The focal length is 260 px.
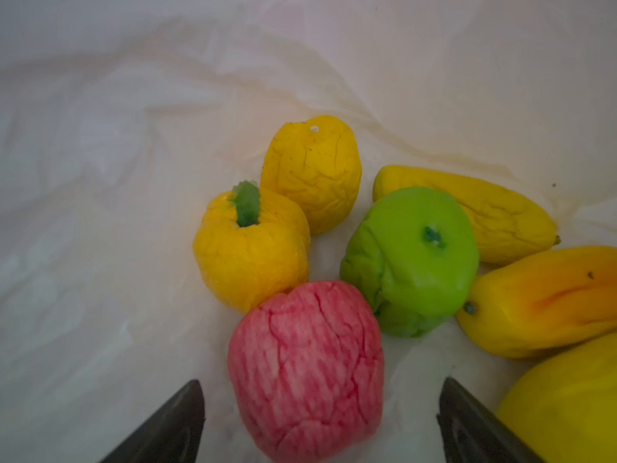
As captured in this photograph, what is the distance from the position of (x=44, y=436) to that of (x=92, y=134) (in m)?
0.201

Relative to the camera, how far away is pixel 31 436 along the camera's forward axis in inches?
4.67

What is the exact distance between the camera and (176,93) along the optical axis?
26.7 centimetres

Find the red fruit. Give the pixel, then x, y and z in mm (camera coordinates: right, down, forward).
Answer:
[306,361], at (0, 43, 90)

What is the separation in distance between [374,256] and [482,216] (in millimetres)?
83

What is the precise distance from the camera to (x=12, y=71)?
27.2 centimetres

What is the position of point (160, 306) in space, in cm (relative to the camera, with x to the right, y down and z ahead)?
(-8.4, 4.0, 15.1)

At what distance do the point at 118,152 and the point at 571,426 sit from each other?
311 mm

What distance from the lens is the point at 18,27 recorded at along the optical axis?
0.966 feet

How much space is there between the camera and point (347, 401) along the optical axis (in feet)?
0.284

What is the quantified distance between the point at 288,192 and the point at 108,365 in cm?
12.4

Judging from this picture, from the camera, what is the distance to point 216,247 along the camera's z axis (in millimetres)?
123

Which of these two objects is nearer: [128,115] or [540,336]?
[540,336]

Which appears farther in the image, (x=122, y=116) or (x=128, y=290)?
(x=122, y=116)

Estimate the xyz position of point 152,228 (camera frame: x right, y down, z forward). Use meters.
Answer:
(-0.104, -0.001, 0.180)

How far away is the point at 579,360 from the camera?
11.0 cm

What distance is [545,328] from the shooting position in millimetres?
121

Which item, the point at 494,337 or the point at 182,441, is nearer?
the point at 182,441
